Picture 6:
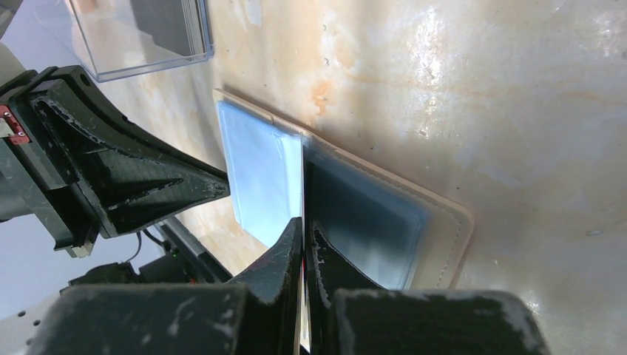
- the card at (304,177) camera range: 15 centimetres
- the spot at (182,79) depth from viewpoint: 24 centimetres
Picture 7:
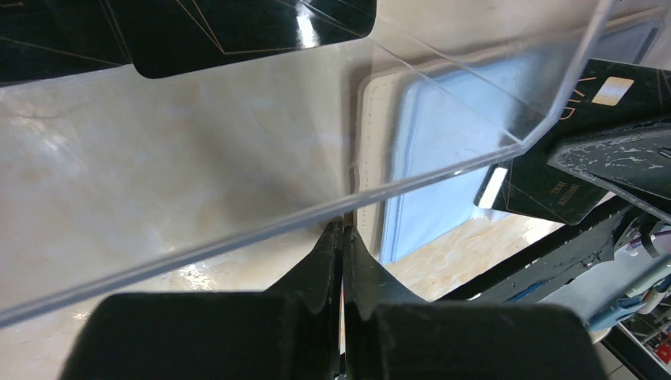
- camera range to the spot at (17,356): 12 centimetres
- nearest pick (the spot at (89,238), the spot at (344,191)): the spot at (89,238)
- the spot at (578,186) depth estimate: 16 centimetres
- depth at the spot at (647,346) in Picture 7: 397 centimetres
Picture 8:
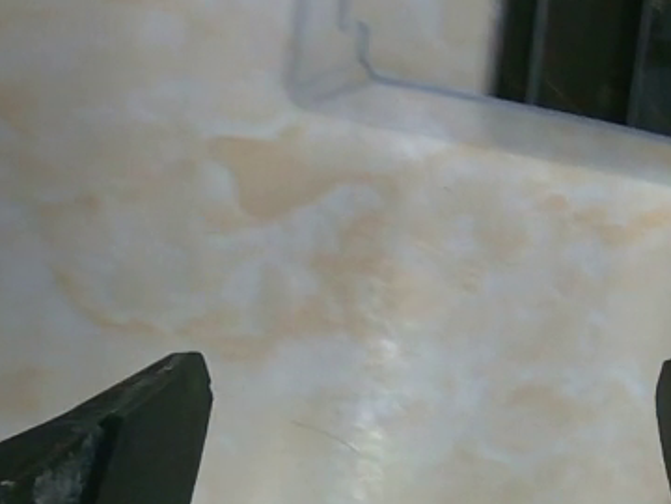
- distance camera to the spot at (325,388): 26 centimetres
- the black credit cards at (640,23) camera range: 29 centimetres
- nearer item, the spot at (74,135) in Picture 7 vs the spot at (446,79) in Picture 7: the spot at (74,135) in Picture 7
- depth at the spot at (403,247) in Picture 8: 27 centimetres
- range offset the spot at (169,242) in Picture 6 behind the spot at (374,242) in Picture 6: 38 centimetres
